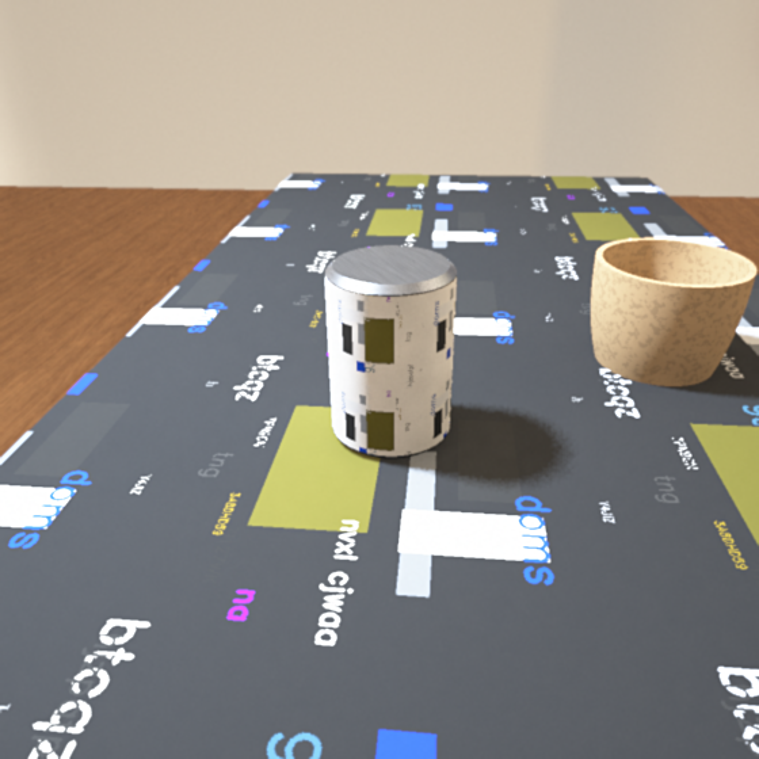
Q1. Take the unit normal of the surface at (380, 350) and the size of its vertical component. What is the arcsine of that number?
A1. 0 deg

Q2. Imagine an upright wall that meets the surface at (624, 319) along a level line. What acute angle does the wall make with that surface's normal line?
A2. 85 deg

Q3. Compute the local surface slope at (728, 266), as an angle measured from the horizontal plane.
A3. 89 deg

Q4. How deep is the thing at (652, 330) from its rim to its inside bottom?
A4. 2.9 inches

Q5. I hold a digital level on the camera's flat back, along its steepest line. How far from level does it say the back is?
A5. 61 deg

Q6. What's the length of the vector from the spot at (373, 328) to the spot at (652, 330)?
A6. 8.2 inches

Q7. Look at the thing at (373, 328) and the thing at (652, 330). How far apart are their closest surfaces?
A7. 5.2 inches

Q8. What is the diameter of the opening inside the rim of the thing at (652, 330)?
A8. 3.8 inches

